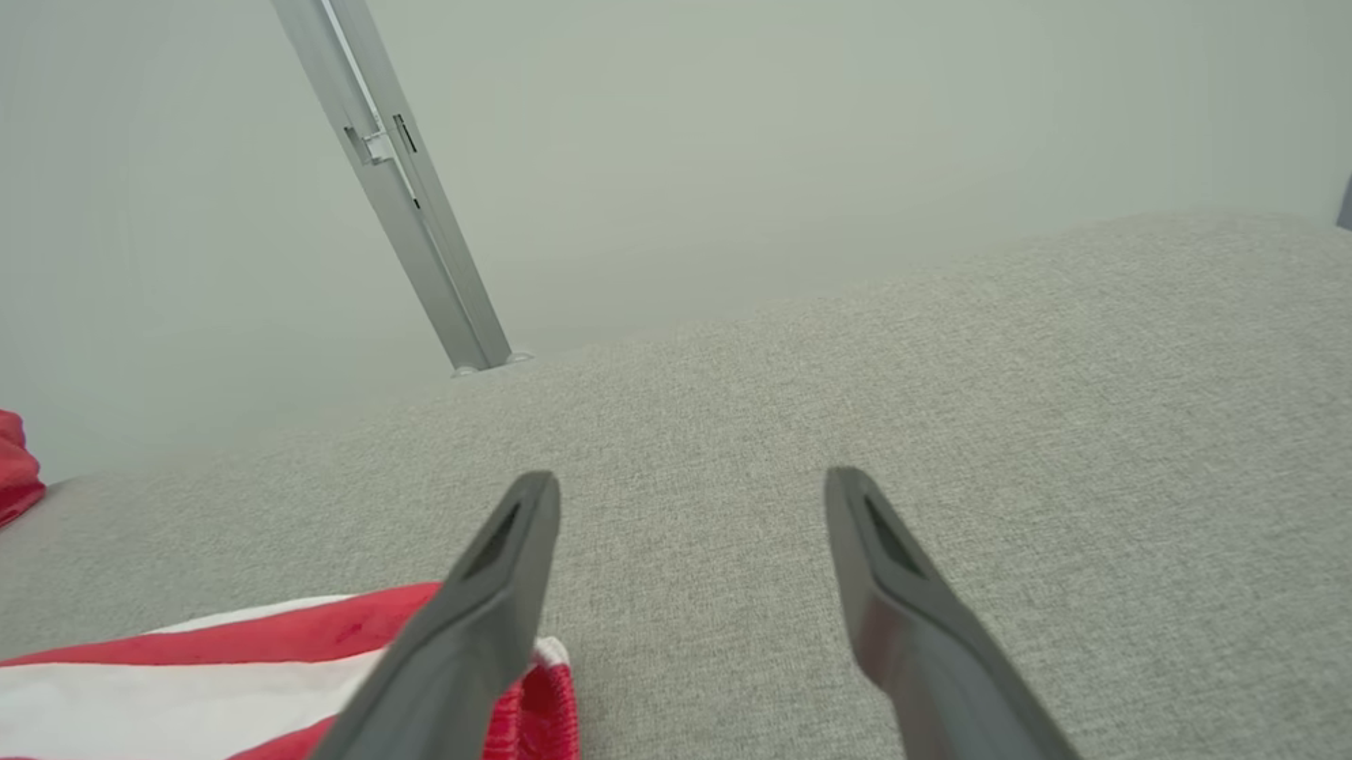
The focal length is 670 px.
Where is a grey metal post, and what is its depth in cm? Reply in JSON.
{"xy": [348, 72], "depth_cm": 60.5}
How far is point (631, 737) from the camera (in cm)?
19.6
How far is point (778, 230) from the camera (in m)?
0.693
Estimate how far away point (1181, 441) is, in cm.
23.8
